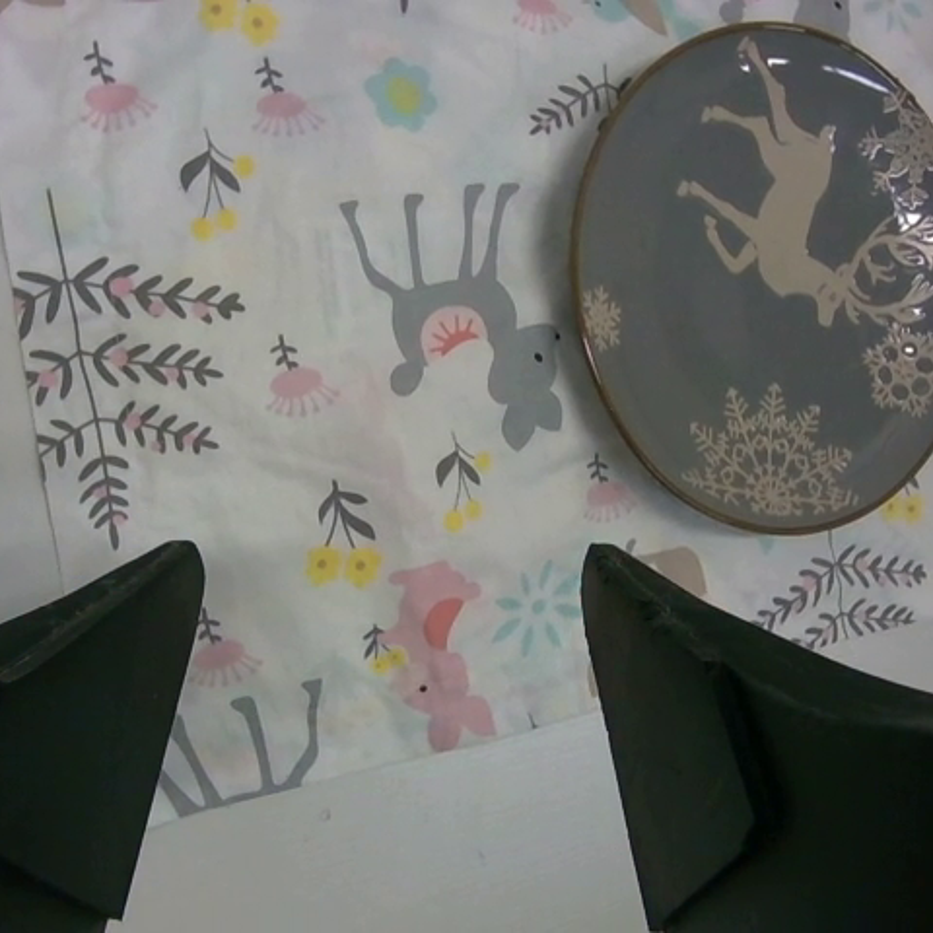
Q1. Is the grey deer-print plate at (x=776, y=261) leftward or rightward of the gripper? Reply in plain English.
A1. To reach the grey deer-print plate, the hand has to go right.

